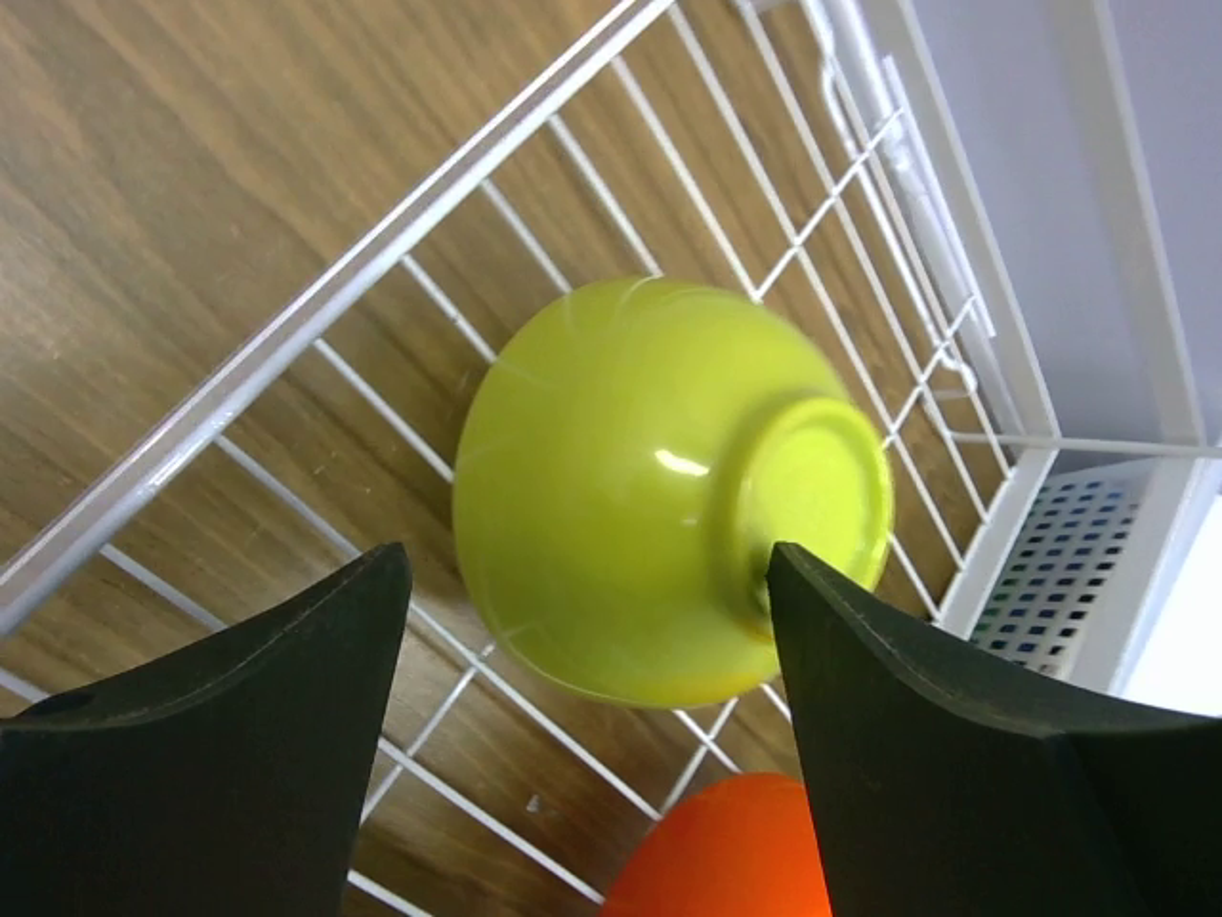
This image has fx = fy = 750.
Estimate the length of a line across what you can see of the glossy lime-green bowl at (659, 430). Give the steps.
Actual size ≈ 9.8 cm
Edges: (500, 638), (814, 348)
Size in the image = √((814 − 500)² + (638 − 348)²) = 427 px
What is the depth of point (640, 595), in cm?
15.0
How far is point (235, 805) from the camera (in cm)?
8.2
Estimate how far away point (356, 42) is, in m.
0.19
